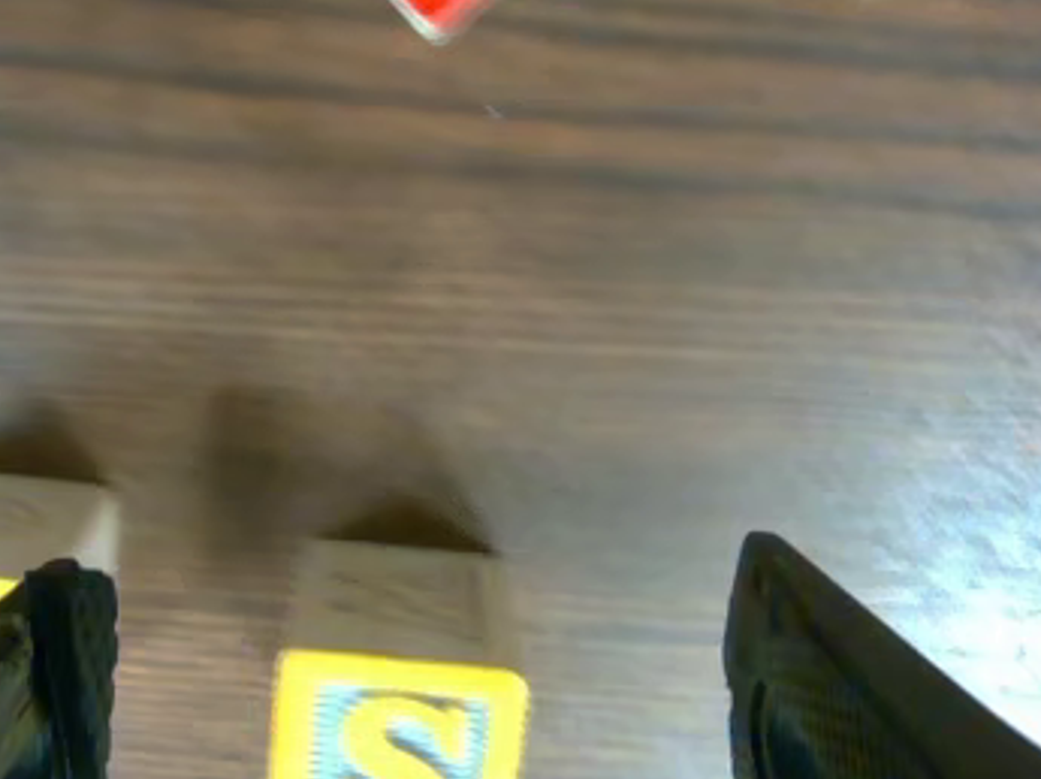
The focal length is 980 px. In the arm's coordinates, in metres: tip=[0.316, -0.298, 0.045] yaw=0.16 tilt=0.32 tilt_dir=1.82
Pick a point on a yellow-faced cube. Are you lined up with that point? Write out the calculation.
Yellow-faced cube: pixel (402, 686)
Where the gripper would land: (392, 444)
Gap right in the picture ≈ 0.002 m
Gap up in the picture ≈ -0.022 m
Picture right, in the arm's axes = (cos(yaw), sin(yaw)) = (cos(0.16), sin(0.16)) = (0.987, 0.159)
Picture up, in the arm's axes = (-sin(yaw), cos(yaw)) = (-0.159, 0.987)
Move = gap right · picture right + gap up · picture up = 0.002 · (0.987, 0.159) + (-0.022) · (-0.159, 0.987) = (0.005, -0.021) m
Goal = tip + move = (0.316, -0.298) + (0.005, -0.021) = (0.321, -0.319) m
Length of the move = √(0.005² + (-0.021)²) = 0.022 m
Lined up (within 0.02 m)? 0.022 ≥ 0.02, so no
